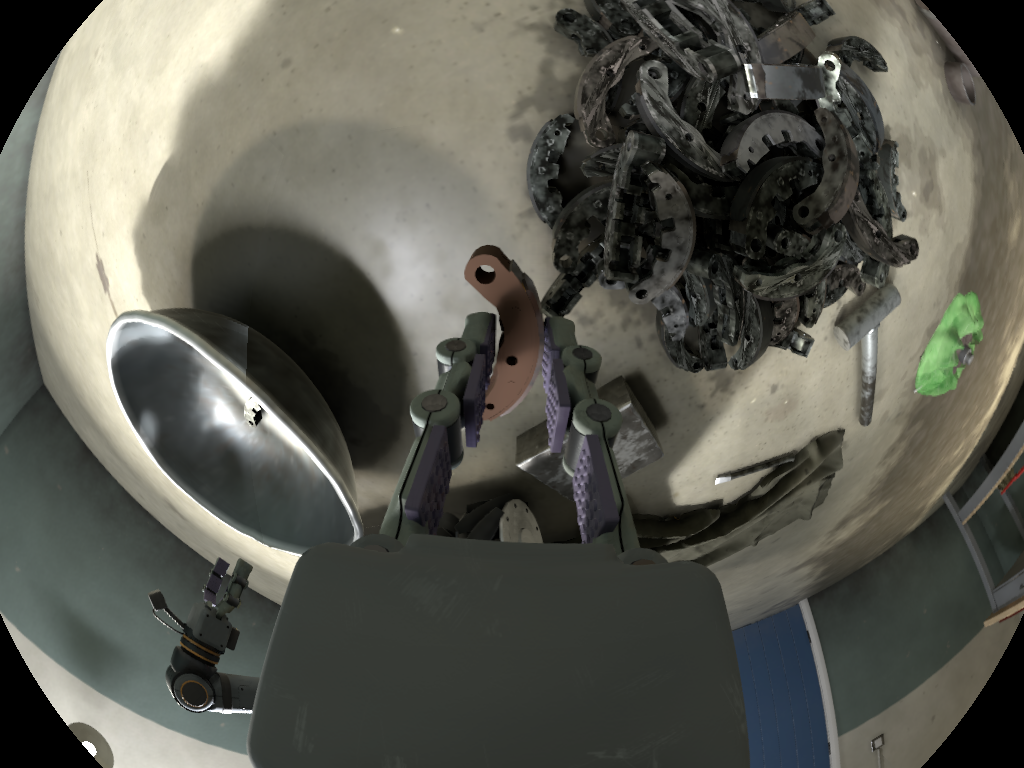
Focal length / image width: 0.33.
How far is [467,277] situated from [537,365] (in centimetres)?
5.0

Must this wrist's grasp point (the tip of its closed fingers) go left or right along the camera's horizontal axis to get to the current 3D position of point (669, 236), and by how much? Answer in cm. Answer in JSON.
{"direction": "right", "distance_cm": 8.0}

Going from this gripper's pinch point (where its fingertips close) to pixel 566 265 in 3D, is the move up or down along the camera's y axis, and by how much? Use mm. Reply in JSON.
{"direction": "up", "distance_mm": 65}

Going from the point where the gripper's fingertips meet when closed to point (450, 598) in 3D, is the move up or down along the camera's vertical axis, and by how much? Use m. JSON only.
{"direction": "down", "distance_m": 0.042}

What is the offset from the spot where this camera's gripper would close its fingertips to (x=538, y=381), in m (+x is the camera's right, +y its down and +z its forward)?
(0.021, 0.009, 0.162)

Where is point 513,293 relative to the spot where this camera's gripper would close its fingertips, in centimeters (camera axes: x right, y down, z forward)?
(-0.2, -2.5, -1.1)

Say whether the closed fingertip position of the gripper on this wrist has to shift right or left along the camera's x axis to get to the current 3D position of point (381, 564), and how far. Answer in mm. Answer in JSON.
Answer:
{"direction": "left", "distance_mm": 23}

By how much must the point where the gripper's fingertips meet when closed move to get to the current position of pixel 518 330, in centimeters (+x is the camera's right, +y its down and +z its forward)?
(0.0, -1.1, 0.0)

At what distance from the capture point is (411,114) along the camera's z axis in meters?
0.171

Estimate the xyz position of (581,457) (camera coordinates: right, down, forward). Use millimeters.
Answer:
(19, 20, 91)

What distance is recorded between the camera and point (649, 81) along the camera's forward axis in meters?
0.117

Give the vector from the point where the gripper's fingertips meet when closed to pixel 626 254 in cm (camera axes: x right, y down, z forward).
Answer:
(6.3, -6.4, 3.8)

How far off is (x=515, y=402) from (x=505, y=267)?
6.6 cm

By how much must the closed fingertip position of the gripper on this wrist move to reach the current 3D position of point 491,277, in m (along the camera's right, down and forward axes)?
(-0.011, -0.032, -0.007)

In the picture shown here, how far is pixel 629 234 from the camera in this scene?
6.58 inches

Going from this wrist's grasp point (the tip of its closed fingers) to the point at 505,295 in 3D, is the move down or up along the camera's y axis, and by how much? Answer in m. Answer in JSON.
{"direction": "up", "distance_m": 0.024}

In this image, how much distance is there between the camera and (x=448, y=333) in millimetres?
276

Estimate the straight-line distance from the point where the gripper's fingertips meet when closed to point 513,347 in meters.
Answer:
0.007

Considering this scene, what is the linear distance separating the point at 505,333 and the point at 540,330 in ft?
0.048

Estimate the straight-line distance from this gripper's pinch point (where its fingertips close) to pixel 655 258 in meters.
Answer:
0.101
